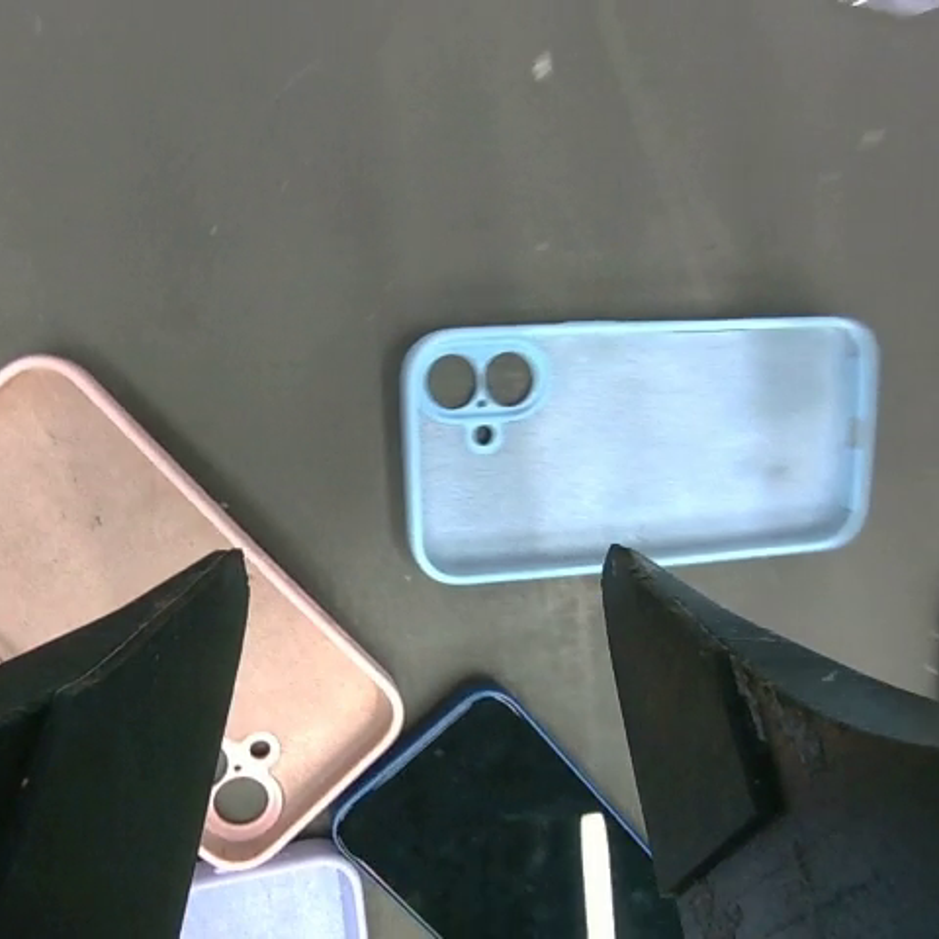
To move the pink phone case located at 36,513 closer to the middle of the picture, which way would it have to go, left or right?
A: left
B: right
B: right

If you stood in front of the camera, facing it, which way, right or left, would you turn your head to look straight at the light blue case located at 701,441?
A: left
B: right
A: left

